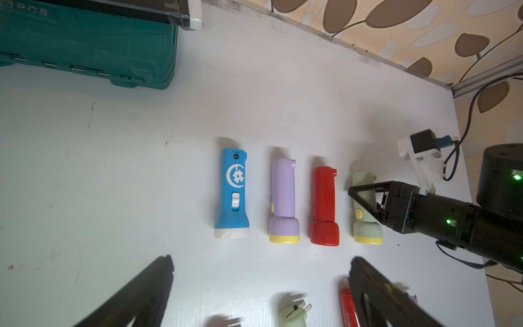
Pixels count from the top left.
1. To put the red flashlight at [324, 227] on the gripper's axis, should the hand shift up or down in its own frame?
Down
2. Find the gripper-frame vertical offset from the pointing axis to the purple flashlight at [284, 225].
Down: 11 cm
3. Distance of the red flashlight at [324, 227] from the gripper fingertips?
22 cm
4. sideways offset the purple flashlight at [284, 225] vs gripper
Right: 3 cm
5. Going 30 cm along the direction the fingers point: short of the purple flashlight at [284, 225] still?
No
